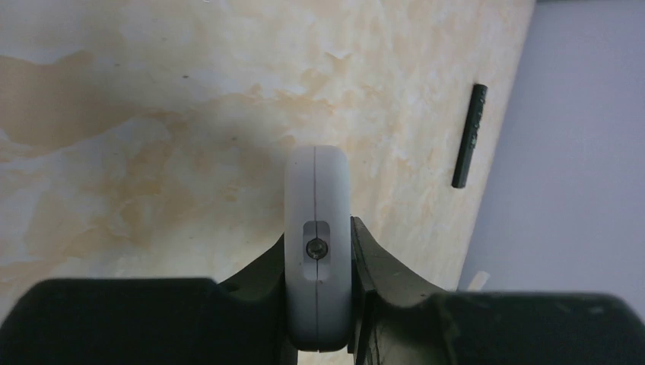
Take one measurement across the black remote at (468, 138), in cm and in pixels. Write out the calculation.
Physical size: about 15.2 cm
Opposite edges: (458, 188), (481, 84)
Size in pixels = sqrt((481 - 458)^2 + (188 - 84)^2) = 107 px
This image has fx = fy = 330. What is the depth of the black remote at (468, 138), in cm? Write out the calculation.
Depth = focal length * physical size / size in pixels = 330 * 15.2 / 107 = 46.9 cm
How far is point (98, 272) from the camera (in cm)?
11.9
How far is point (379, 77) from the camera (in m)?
0.25
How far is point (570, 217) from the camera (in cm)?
69.4
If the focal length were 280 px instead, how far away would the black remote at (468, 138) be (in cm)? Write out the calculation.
Depth = focal length * physical size / size in pixels = 280 * 15.2 / 107 = 39.8 cm
